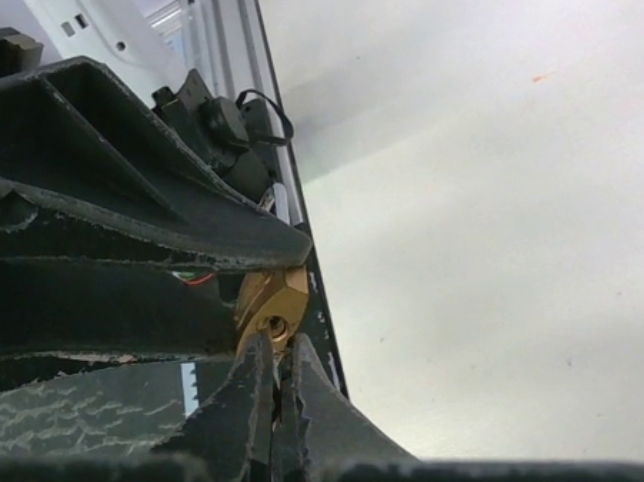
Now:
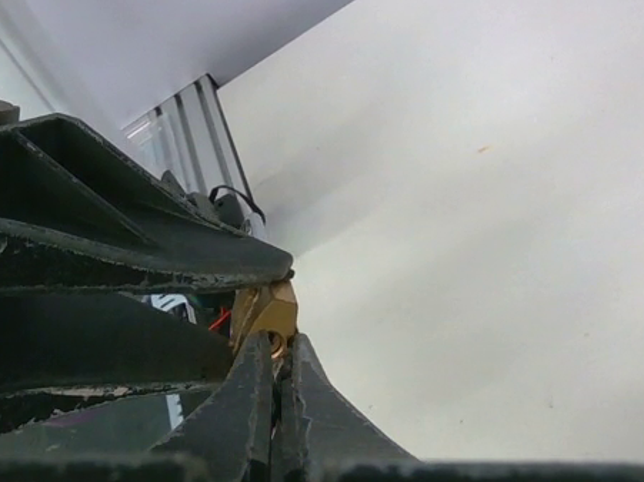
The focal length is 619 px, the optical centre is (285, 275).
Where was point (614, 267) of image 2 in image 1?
out of view
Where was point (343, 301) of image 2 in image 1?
[366, 227]
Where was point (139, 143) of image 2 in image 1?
[166, 33]
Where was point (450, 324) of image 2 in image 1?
[476, 265]
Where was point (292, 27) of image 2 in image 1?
out of view
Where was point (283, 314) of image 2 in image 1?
moved
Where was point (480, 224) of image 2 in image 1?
[523, 161]
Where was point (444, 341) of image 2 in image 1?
[468, 282]
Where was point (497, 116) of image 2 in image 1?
[559, 42]
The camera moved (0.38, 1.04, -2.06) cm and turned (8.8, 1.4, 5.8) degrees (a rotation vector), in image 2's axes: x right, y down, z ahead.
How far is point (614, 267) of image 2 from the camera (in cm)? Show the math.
In image 1: out of view, so can't triangulate
Depth: about 41.5 cm
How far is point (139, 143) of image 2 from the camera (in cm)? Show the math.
In image 1: (166, 33)
Lens distortion: small
Without the rotation = (166, 33) rotated by (-8.8, -1.4, -5.8) degrees = (138, 149)
Shift in y = 149 - 143 = 6 px, too small to triangulate
Depth: about 74.5 cm
